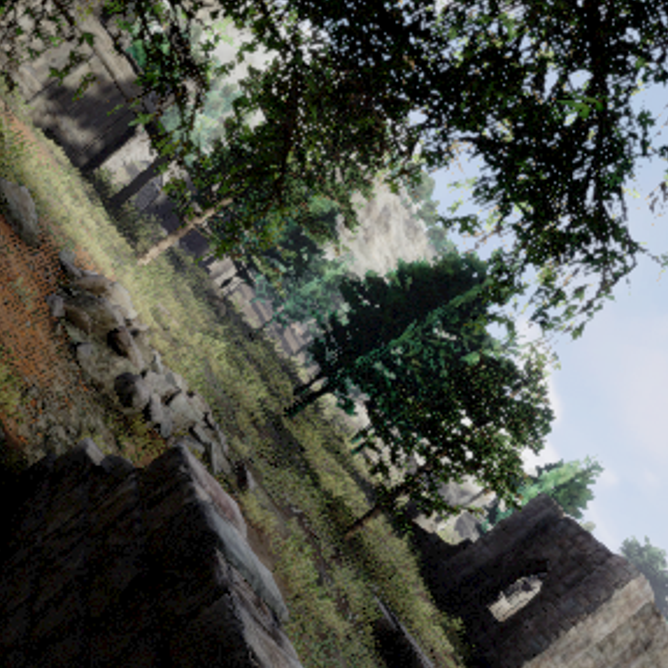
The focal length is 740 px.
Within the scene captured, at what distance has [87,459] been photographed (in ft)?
23.4

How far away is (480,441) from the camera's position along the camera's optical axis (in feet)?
71.1

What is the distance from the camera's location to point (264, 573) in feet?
16.1

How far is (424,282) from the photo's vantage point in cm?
3121

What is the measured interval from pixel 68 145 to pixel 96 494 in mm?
23507

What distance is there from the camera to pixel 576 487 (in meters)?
46.0

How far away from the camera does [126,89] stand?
88.8ft

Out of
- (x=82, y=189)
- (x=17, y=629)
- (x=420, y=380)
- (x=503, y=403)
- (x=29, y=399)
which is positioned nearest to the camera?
(x=17, y=629)

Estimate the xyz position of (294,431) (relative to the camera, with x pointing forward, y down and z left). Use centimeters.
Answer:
(2773, 361, 155)

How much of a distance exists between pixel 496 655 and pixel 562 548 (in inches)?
200

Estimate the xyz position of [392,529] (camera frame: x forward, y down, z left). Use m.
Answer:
(29.92, 7.72, -2.21)

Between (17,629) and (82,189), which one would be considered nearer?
(17,629)

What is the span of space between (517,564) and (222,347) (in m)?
15.0

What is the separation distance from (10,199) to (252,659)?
1103cm

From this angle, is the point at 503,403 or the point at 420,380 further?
the point at 420,380

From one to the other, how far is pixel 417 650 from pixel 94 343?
10.5 m

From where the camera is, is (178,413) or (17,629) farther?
(178,413)

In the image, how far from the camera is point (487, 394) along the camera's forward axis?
834 inches

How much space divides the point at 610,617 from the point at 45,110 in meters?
27.0

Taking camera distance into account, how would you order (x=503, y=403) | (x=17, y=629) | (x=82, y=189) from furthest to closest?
1. (x=82, y=189)
2. (x=503, y=403)
3. (x=17, y=629)

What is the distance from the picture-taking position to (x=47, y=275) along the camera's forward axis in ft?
40.7

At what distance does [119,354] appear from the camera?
12888mm

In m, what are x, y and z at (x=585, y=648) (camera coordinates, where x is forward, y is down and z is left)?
(26.77, 10.90, -8.65)
